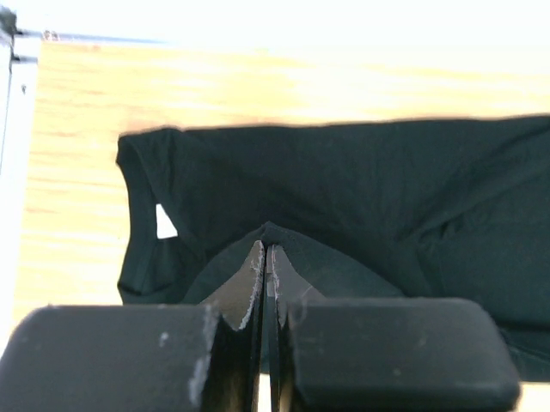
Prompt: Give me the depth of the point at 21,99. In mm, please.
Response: The camera is 377 mm from the point at 21,99.

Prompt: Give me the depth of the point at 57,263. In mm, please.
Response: The camera is 356 mm from the point at 57,263.

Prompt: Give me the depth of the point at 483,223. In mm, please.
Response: The camera is 335 mm from the point at 483,223.

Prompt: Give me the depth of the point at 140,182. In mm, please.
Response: The camera is 350 mm from the point at 140,182.

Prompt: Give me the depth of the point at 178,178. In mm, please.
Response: The camera is 344 mm from the point at 178,178.

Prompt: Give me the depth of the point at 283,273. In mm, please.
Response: The camera is 106 mm from the point at 283,273.

